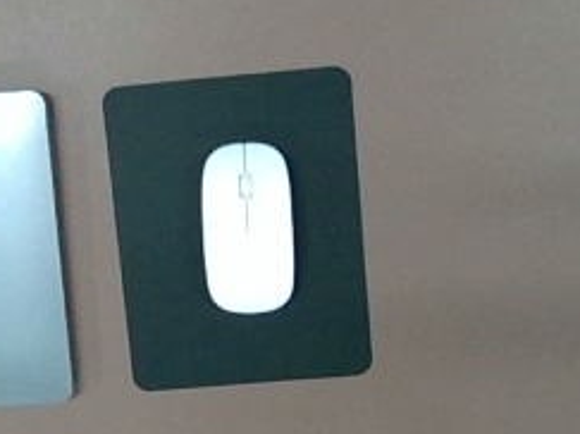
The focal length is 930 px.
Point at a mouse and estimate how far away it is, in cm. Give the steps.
Position in the image: (244, 184)
Edges: (244, 141), (251, 313)
Span in pixels = √((251 - 244)² + (313 - 141)²) = 172 px
Physical span ≈ 11.5 cm
Distance = focal length × physical span / span in pixels = 930 × 11.5 / 172 = 62.2 cm
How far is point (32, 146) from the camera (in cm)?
60.6
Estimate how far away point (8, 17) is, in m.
0.605
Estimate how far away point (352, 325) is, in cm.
62.8
